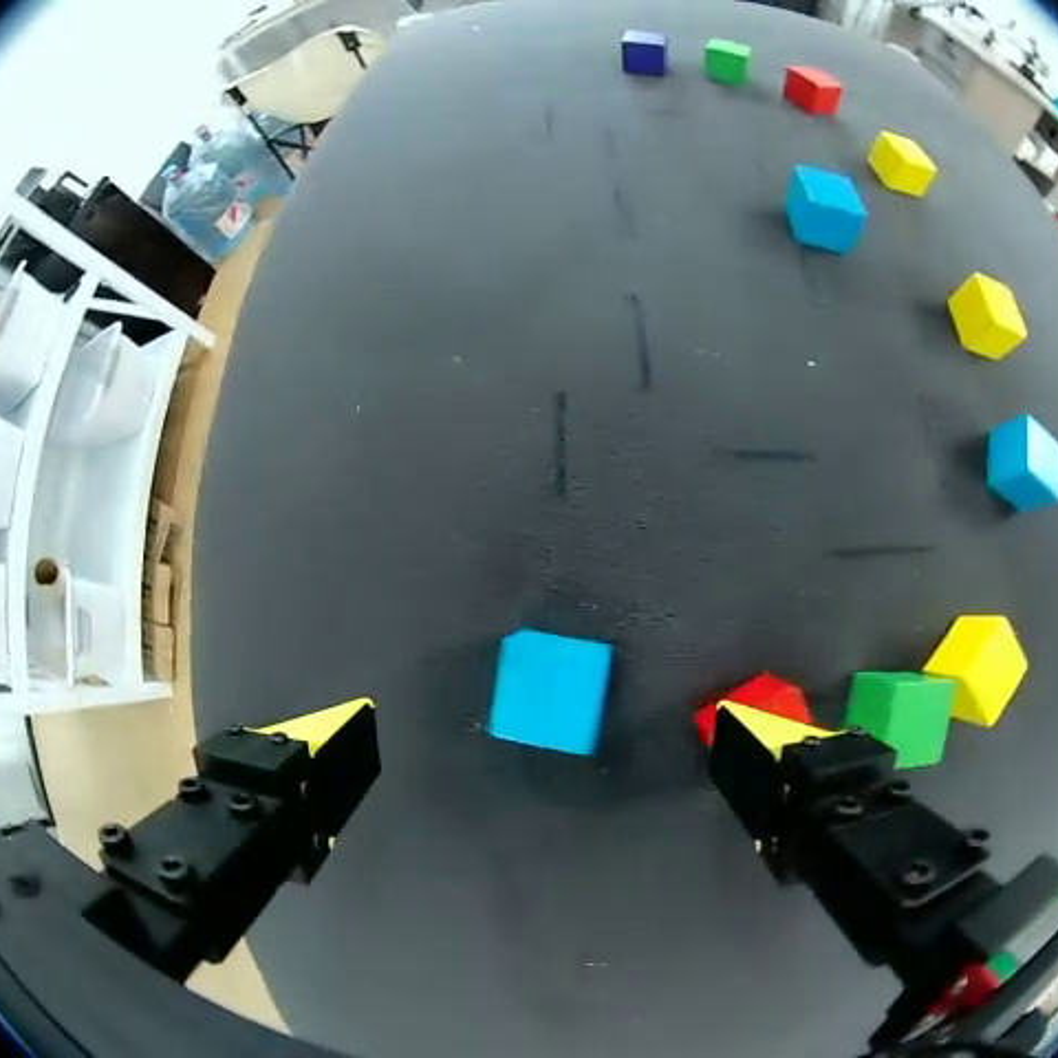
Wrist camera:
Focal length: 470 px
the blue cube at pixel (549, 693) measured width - 30 millimeters
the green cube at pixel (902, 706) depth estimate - 108 millimeters
